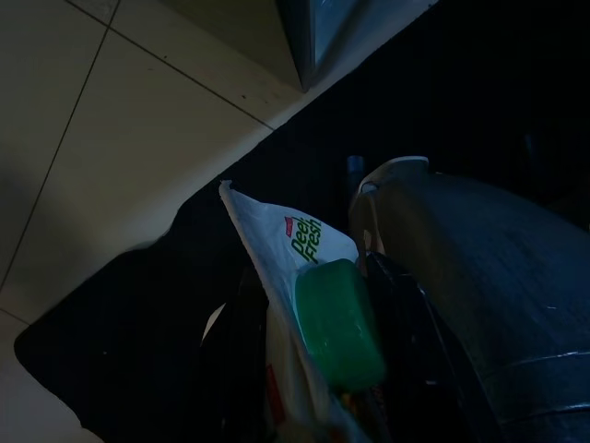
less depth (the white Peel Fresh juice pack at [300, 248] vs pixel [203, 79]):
The white Peel Fresh juice pack at [300, 248].
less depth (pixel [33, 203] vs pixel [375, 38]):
Pixel [375, 38].
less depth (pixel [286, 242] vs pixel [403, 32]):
Pixel [286, 242].
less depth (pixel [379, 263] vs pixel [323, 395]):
Pixel [323, 395].
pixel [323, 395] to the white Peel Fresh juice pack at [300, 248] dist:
4.0 cm.
